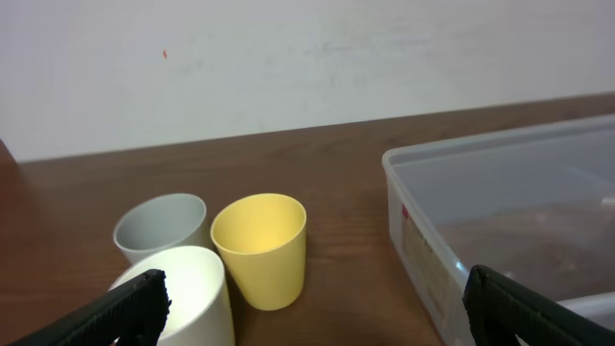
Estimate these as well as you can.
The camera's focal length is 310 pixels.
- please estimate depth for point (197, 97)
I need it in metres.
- 0.562 metres
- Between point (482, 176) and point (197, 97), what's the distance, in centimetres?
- 47.1 centimetres
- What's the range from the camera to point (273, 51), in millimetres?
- 530 millimetres
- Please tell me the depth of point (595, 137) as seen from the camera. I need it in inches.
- 13.3 inches
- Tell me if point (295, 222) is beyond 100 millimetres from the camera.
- yes
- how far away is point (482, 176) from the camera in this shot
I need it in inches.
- 13.2 inches
